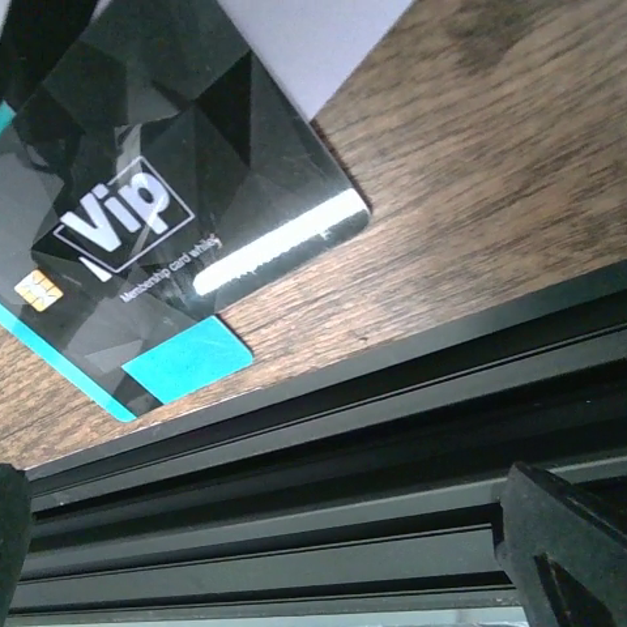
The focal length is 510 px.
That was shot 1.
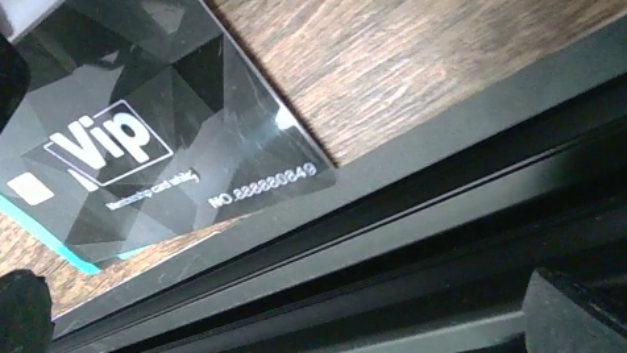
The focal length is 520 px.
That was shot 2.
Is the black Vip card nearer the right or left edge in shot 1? left
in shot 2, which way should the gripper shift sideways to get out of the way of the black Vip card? right
